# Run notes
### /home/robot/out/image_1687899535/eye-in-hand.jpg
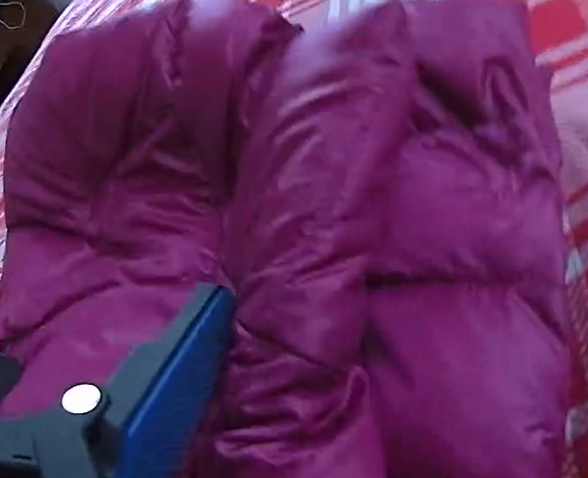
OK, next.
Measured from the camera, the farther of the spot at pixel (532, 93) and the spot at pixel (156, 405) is the spot at pixel (532, 93).
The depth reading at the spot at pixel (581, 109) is 14.1 centimetres.
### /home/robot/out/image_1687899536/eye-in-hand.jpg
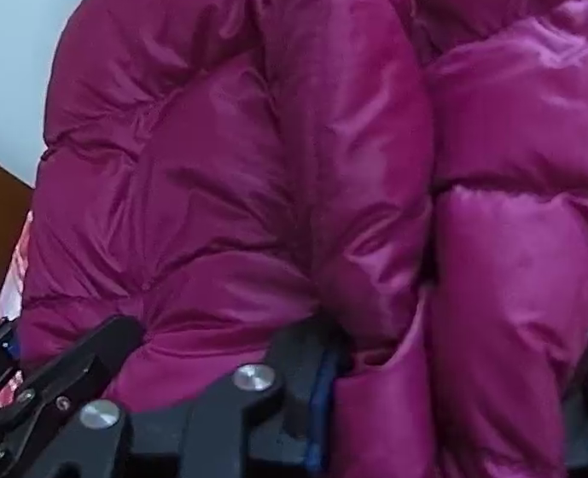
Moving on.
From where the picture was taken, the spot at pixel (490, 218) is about 9.1 centimetres away.
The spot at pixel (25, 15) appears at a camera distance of 171.7 centimetres.
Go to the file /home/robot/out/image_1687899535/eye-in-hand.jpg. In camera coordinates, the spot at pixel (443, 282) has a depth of 11.5 centimetres.
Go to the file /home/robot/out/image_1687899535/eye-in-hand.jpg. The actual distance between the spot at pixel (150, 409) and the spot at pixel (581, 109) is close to 14.4 centimetres.
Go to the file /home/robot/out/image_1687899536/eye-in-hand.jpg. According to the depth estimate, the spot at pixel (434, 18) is 12.0 centimetres from the camera.
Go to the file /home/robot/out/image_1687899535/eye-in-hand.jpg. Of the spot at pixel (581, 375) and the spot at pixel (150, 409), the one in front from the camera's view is the spot at pixel (150, 409).
